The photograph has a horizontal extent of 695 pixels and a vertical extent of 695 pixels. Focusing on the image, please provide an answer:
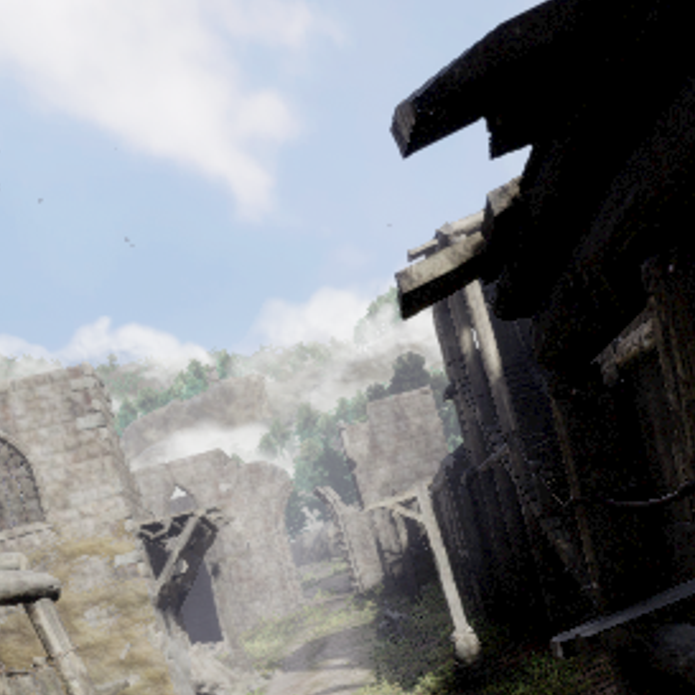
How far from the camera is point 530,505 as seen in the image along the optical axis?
17818mm

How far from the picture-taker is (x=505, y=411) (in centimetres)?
1893

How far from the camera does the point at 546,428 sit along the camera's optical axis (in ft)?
77.1

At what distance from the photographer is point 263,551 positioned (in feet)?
158

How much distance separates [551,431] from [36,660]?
48.4 feet

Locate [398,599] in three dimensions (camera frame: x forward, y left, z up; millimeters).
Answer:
(39440, -2541, -12718)

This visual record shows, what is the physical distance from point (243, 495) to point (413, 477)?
1017cm

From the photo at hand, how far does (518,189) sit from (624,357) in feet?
20.4

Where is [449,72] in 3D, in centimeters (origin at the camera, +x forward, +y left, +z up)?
(310, -39, 96)

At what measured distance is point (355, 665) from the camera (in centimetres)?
2483

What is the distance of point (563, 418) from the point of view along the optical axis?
5.64m

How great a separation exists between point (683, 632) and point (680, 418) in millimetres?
1510

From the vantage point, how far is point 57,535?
24458 millimetres

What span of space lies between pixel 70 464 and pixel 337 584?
33580 millimetres

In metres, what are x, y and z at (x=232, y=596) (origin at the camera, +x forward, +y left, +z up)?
(45.57, 6.30, -14.18)

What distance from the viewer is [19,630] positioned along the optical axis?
2359 centimetres

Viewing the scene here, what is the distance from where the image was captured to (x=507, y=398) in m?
19.0
